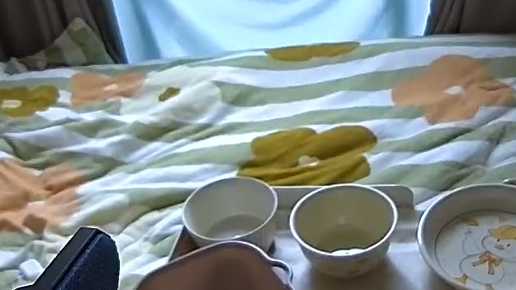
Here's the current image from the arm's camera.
compared to the cream bowl @ x=344, y=229, the duck-print plate @ x=493, y=241 is more to the right in this shot.
In the photo, the duck-print plate @ x=493, y=241 appears, relative to the white bowl @ x=230, y=212, more to the right.
